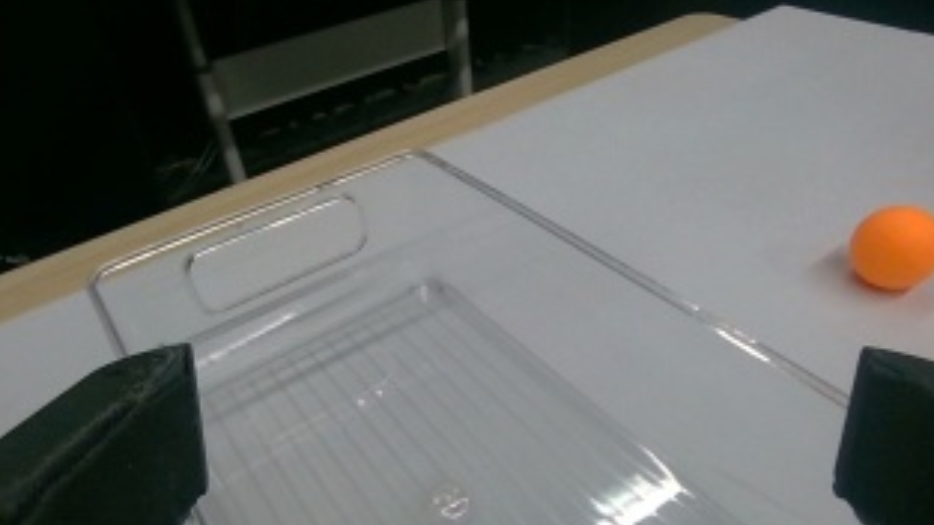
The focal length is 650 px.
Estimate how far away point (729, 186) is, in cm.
41.3
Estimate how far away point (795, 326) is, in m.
0.314
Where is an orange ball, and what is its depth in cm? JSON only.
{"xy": [899, 234], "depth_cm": 30.4}
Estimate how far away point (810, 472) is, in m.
0.252
